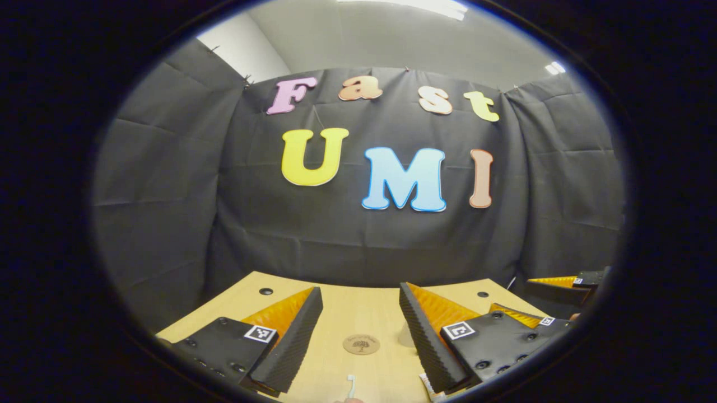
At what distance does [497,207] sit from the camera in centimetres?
81.9

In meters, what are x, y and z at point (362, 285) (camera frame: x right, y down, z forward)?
(0.023, 0.479, 0.882)

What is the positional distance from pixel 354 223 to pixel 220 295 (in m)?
0.74

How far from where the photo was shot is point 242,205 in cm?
84.9

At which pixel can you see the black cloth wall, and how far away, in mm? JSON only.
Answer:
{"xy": [359, 235], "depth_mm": 886}

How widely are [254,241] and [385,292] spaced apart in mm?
747

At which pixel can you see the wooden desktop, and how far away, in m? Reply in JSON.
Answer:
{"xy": [347, 302], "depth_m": 0.624}

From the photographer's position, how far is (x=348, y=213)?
88.5 cm

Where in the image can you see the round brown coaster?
(361, 345)

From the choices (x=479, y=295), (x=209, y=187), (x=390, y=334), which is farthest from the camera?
(x=209, y=187)

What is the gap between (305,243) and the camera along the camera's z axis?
0.88 m

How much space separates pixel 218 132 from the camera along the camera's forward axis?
77.2 cm

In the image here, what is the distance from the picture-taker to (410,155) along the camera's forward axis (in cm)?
87.0

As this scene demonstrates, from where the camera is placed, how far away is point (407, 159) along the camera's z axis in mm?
871

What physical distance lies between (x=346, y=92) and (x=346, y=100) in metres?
0.08

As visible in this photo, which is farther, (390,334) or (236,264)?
(236,264)

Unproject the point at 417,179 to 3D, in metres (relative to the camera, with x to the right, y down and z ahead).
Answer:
(0.292, -0.152, 0.850)

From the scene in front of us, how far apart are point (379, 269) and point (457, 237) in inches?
18.07

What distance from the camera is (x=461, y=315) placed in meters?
0.07
